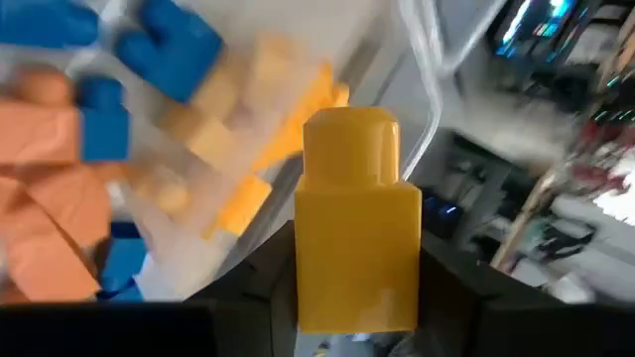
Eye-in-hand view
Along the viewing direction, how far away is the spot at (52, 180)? Maybe 8.6 in.
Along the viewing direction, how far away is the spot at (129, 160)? Maybe 10.2 in.
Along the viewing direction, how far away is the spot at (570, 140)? Maybe 130.3 in.
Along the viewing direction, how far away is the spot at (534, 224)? Maybe 118.4 in.
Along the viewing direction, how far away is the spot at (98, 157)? Maybe 9.1 in.
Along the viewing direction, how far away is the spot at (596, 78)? Maybe 97.8 in.
